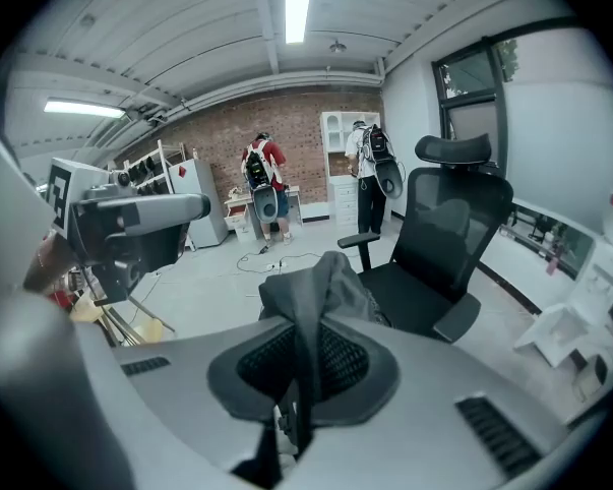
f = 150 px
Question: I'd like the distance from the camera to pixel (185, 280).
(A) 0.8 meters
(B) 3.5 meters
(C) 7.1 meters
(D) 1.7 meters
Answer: D

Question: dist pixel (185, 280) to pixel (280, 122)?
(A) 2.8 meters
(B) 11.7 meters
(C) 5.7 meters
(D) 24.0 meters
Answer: A

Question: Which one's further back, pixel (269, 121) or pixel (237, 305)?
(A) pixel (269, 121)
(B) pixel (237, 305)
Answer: A

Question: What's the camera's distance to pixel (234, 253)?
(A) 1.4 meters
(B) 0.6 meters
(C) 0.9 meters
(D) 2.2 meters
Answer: D

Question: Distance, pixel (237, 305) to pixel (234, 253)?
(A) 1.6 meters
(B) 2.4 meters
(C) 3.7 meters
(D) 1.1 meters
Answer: D

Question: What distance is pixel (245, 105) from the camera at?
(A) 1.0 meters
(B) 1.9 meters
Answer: B

